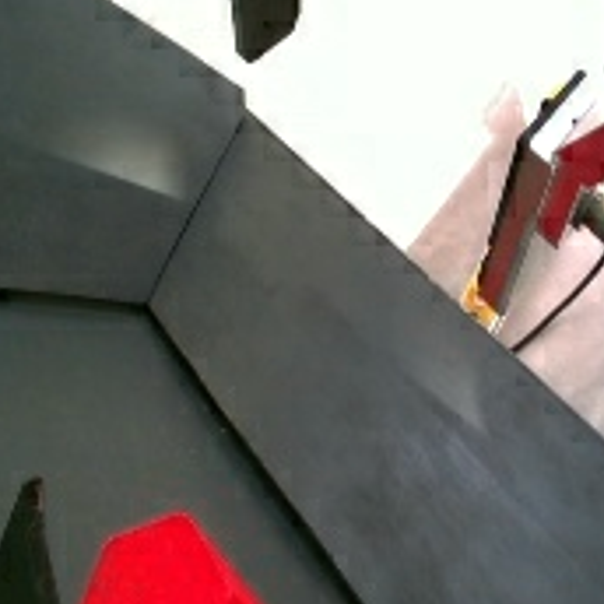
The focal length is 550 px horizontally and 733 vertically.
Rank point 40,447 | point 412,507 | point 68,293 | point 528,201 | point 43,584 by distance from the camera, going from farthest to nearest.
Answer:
1. point 68,293
2. point 412,507
3. point 40,447
4. point 43,584
5. point 528,201

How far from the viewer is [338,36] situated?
2.185ft

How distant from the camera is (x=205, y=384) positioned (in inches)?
17.78

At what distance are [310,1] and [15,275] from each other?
457mm

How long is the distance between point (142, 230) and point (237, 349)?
120 mm

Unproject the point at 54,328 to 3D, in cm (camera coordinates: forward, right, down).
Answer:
(41.1, -17.9, 1.4)

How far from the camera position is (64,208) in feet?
1.42

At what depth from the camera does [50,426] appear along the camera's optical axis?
0.34 m

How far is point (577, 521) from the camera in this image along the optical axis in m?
0.38

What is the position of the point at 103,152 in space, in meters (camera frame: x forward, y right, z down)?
(0.466, -0.166, -0.094)

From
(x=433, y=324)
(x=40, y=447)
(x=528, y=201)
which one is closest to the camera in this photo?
(x=528, y=201)

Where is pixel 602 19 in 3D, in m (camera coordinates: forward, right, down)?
(0.504, 0.293, -0.207)

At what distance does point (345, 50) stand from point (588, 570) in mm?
489

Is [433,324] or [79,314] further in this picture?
[433,324]

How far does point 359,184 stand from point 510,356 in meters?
0.25

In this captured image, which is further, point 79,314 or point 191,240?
point 191,240

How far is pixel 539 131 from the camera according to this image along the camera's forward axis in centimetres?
10.1

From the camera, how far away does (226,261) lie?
51.4 cm

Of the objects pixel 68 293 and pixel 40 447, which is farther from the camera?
pixel 68 293

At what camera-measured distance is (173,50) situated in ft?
1.78

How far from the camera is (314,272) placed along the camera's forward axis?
0.50m

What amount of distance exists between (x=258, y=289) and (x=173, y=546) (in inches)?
12.88

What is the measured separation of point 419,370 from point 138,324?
23.9cm
